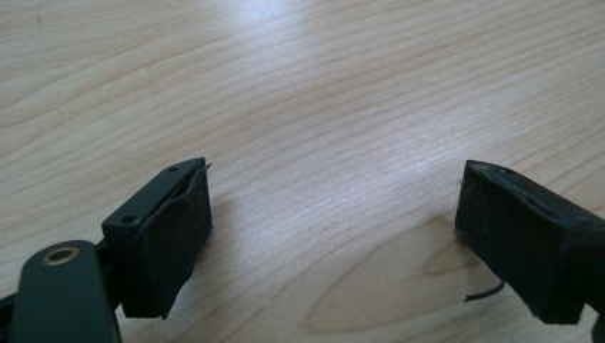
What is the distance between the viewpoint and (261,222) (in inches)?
4.33

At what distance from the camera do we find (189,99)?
0.14m

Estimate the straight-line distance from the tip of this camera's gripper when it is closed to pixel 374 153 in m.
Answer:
0.02

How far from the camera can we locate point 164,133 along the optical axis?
127 millimetres

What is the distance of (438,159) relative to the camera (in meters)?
0.12

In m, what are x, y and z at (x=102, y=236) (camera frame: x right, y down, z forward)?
(-0.070, 0.023, 0.108)

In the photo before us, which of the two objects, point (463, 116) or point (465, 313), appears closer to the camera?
point (465, 313)

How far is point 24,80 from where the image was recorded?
14.0 cm

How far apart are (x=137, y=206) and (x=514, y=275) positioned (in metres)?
0.09

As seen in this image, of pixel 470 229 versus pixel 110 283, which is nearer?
pixel 110 283

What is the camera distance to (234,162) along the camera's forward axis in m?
0.12

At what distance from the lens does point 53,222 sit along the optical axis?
0.11 m

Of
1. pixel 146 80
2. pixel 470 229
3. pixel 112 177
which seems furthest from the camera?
pixel 146 80

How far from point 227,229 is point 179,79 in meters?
0.07

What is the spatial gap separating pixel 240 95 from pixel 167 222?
8.0 cm

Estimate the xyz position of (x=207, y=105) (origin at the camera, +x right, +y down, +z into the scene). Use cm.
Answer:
(-4.1, -2.9, 13.3)

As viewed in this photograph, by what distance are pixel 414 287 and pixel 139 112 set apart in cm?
12.8

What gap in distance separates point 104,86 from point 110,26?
4.0cm

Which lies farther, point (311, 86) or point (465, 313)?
point (311, 86)

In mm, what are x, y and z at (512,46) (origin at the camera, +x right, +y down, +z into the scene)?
(102, -61, 149)

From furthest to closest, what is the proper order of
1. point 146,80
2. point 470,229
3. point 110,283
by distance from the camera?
1. point 146,80
2. point 470,229
3. point 110,283

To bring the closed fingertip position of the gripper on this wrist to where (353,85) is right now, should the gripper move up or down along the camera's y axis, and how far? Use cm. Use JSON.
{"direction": "up", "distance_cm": 4.1}

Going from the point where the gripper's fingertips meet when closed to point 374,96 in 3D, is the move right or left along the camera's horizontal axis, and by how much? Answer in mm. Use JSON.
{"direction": "right", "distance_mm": 22}

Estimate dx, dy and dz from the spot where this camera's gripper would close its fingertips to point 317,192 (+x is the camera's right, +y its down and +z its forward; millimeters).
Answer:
(-4, 6, 4)

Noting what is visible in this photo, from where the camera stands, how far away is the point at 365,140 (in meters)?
0.12

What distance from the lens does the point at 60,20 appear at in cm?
15.8

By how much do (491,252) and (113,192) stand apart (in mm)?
126
